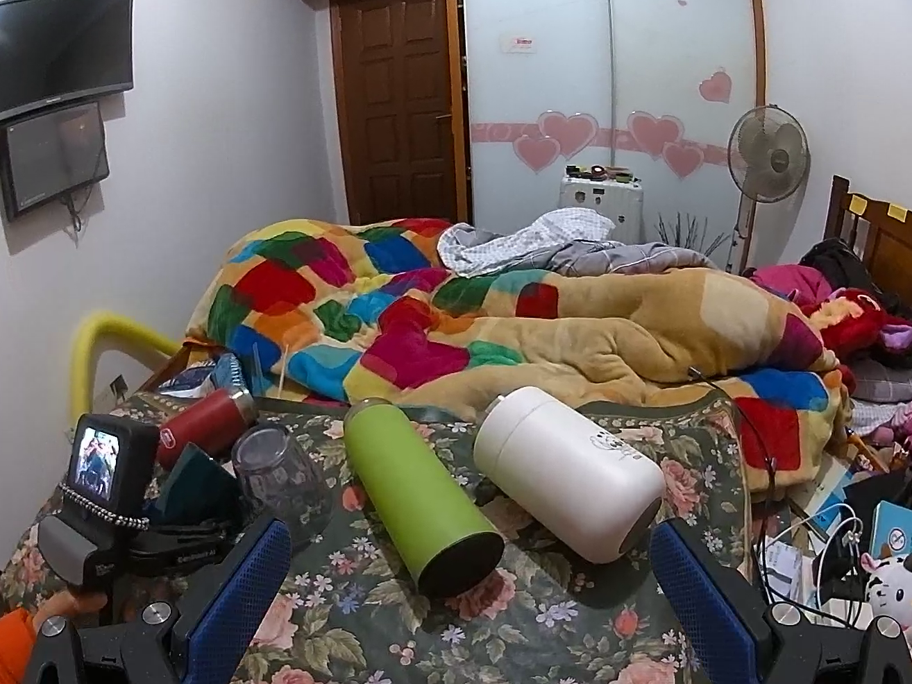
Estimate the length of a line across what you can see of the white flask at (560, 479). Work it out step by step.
Physical span ≈ 7.7 cm
Opposite edges: (535, 518), (597, 425)
Apparent span = √((597 - 535)² + (518 - 425)²) = 112 px
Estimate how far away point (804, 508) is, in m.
0.491
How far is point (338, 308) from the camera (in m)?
0.826
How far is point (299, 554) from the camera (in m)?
0.308
